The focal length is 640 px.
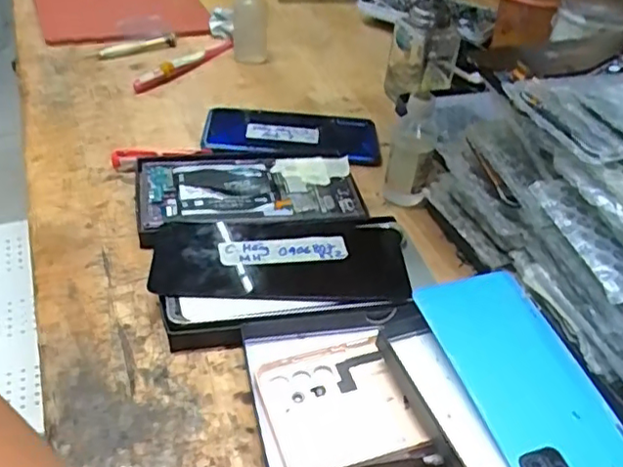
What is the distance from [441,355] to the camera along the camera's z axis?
0.358 meters

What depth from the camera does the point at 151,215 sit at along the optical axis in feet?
1.467

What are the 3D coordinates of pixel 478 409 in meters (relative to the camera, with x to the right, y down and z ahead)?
(0.087, 0.092, 0.330)

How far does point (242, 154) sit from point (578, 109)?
258 millimetres

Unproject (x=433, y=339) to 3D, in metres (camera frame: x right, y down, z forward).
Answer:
(0.070, 0.060, 0.363)

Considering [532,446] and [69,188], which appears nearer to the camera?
[532,446]

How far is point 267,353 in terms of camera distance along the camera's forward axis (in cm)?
37.8

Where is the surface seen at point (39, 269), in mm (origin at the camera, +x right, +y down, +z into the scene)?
(-176, 23, 411)

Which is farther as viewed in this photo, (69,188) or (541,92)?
(69,188)

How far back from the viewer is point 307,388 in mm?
355

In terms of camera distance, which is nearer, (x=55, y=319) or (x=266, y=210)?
(x=55, y=319)

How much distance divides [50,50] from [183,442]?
1.533ft

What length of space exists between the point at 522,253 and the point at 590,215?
0.061 m

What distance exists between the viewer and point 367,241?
1.409 feet

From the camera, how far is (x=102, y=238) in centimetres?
44.0

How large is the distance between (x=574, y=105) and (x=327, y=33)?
43.4 cm

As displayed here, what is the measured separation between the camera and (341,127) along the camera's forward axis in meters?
0.562

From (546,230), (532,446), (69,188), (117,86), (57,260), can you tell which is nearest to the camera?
(532,446)

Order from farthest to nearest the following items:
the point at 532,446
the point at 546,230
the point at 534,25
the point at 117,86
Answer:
the point at 534,25, the point at 117,86, the point at 546,230, the point at 532,446

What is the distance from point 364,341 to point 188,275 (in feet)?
0.382

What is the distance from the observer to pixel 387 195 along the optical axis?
503 millimetres

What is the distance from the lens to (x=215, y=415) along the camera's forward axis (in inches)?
13.48

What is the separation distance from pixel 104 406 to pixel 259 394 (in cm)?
8.3
